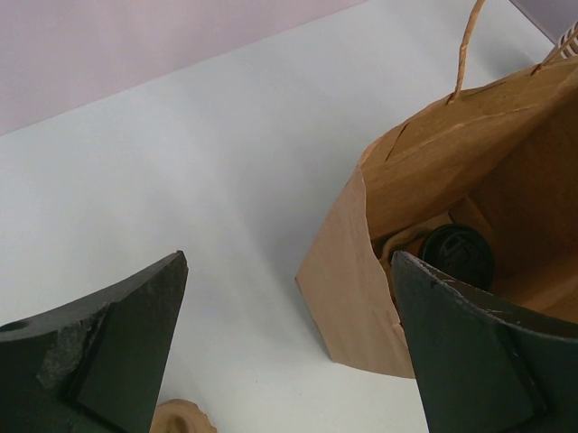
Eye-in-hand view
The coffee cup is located 29.9 cm from the end effector's fingertips.
